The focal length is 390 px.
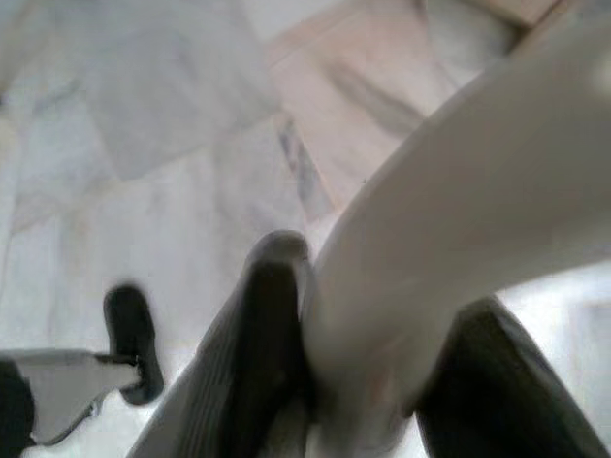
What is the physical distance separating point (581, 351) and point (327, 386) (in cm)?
76.3

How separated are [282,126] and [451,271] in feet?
2.101

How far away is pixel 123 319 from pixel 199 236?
0.185 metres

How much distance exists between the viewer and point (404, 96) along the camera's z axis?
0.683 m

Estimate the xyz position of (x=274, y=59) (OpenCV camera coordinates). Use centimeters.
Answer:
(-5.4, -29.7, 68.5)

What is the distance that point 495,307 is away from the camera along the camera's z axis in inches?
2.90

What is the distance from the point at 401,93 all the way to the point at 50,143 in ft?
2.039

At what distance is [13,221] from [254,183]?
0.431m

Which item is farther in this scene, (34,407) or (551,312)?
(551,312)

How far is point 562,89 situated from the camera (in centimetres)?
6.4

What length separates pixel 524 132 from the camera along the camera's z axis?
69 millimetres

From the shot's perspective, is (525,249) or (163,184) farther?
(163,184)

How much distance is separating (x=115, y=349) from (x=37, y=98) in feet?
1.526

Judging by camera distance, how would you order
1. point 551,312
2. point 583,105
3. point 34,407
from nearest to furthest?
1. point 583,105
2. point 34,407
3. point 551,312

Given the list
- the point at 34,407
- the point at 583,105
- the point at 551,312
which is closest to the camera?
the point at 583,105

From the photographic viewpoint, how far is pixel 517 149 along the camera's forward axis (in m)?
0.069

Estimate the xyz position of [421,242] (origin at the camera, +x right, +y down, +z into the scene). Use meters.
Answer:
(0.021, 0.002, 0.071)

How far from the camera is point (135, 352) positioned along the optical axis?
64.1cm

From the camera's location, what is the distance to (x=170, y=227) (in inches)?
26.43

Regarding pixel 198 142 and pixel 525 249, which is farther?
pixel 198 142

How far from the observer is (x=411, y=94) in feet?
2.241

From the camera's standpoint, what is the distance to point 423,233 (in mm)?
71

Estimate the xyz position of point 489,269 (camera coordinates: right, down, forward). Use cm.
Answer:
(3.2, 0.7, 6.7)
